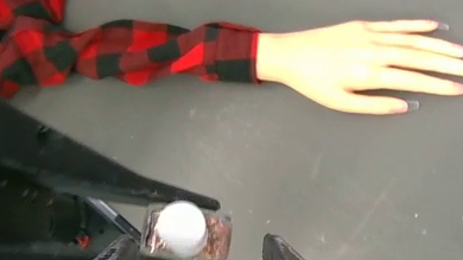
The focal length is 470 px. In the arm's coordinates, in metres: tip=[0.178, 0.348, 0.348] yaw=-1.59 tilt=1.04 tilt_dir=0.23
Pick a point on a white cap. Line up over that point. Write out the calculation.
White cap: at (182, 223)
Going straight down, the gripper lands at: (333, 237)
Gap right in the picture ≈ -0.016 m
Gap up in the picture ≈ 0.007 m
Picture right, in the arm's axes = (cos(yaw), sin(yaw)) = (cos(-1.59), sin(-1.59)) = (-0.019, -1.000)
Picture up, in the arm's axes = (-sin(yaw), cos(yaw)) = (1.000, -0.019)
Move = gap right · picture right + gap up · picture up = -0.016 · (-0.019, -1.000) + 0.007 · (1.000, -0.019) = (0.007, 0.016) m
Goal = tip + move = (0.178, 0.348) + (0.007, 0.016) = (0.185, 0.364) m
Length of the move = √(0.007² + 0.016²) = 0.017 m
Already lined up (within 0.02 m)? 0.017 < 0.02, so yes
